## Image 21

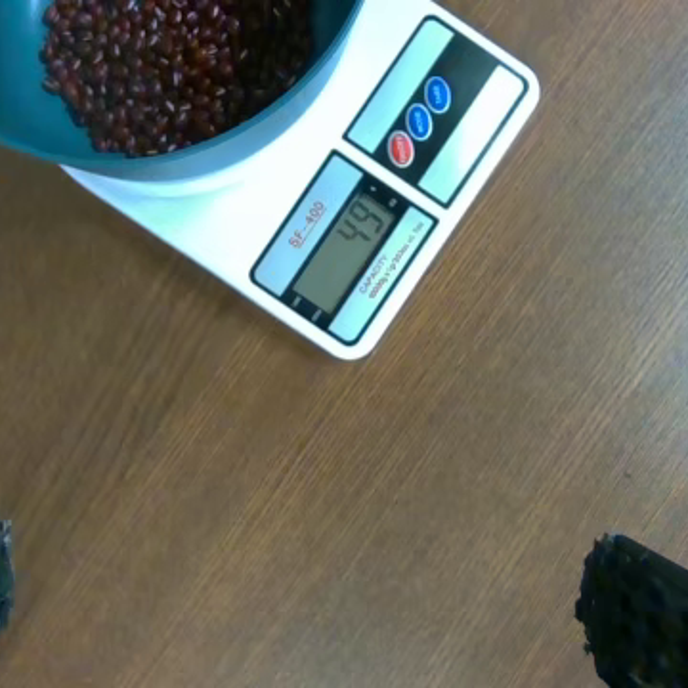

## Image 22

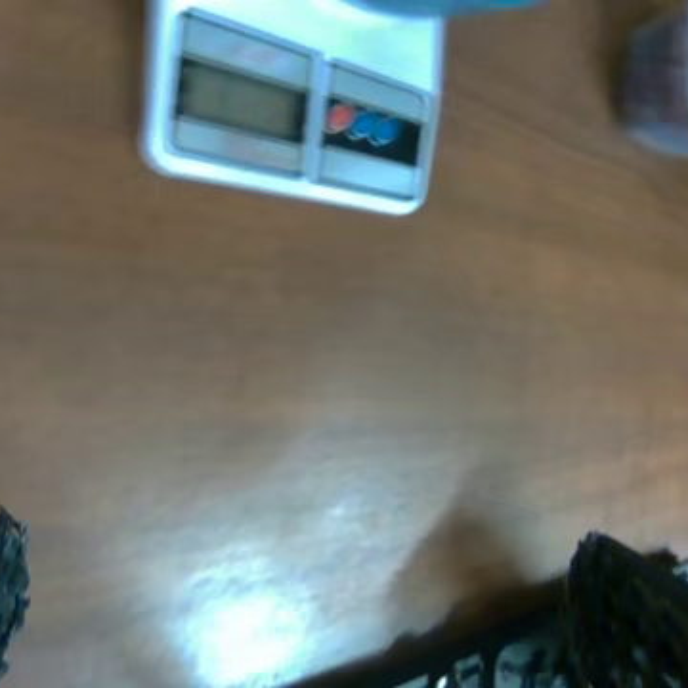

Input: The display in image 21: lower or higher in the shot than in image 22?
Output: Lower
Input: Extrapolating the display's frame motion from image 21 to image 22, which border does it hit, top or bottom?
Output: Top
